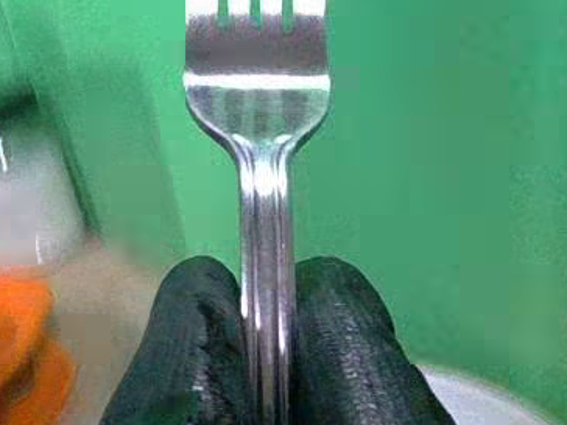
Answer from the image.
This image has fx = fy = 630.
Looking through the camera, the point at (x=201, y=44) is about 0.112 m away.
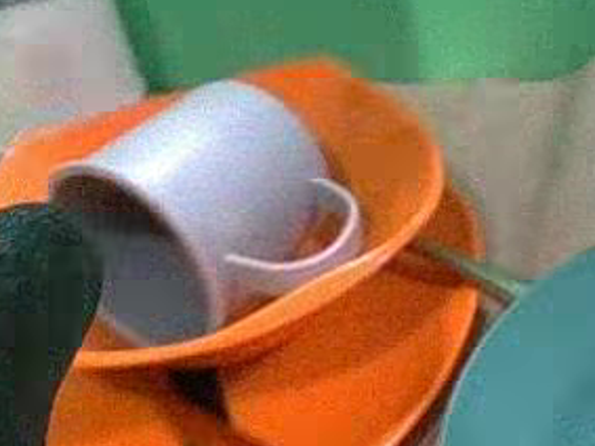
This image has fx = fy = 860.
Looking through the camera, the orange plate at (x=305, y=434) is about 0.262 m away.
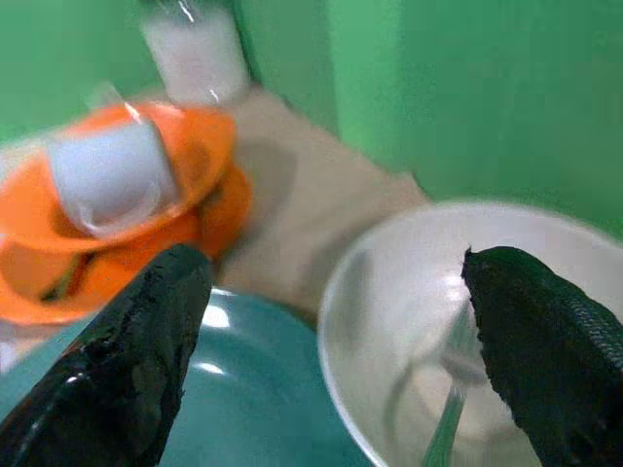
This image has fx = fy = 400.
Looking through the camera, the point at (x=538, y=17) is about 0.165 m away.
